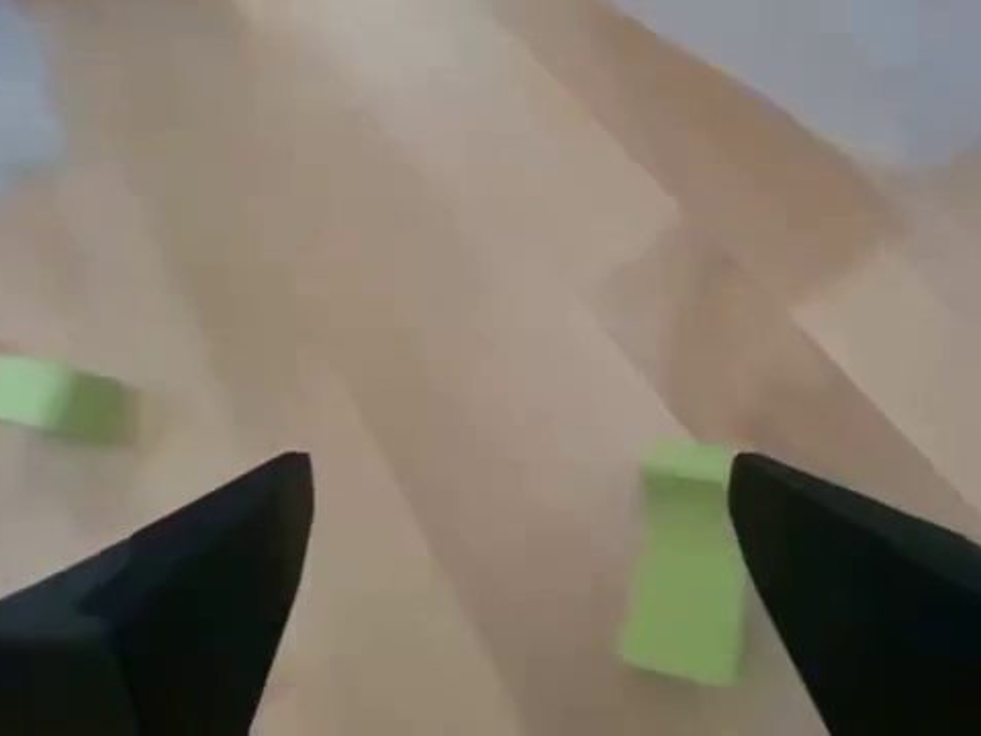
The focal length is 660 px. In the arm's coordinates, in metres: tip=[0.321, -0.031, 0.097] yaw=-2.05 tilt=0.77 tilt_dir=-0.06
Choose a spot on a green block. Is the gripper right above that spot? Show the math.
Green block: pixel (685, 585)
Going straight down, the gripper lands at: (617, 523)
Offset right in the image ≈ 0.020 m
Offset up in the image ≈ -0.018 m
Image right, in the arm's axes = (cos(yaw), sin(yaw)) = (cos(-2.05), sin(-2.05)) = (-0.461, -0.887)
Image up, in the arm's axes = (-sin(yaw), cos(yaw)) = (0.887, -0.461)
Move = offset right × image right + offset up × image up = 0.020 × (-0.461, -0.887) + (-0.018) × (0.887, -0.461) = (-0.025, -0.009) m
Target = tip + move = (0.321, -0.031) + (-0.025, -0.009) = (0.296, -0.040) m
Distance to move = √((-0.025)² + (-0.009)²) = 0.027 m
Lined up (within 0.02 m)? 0.027 ≥ 0.02, so no
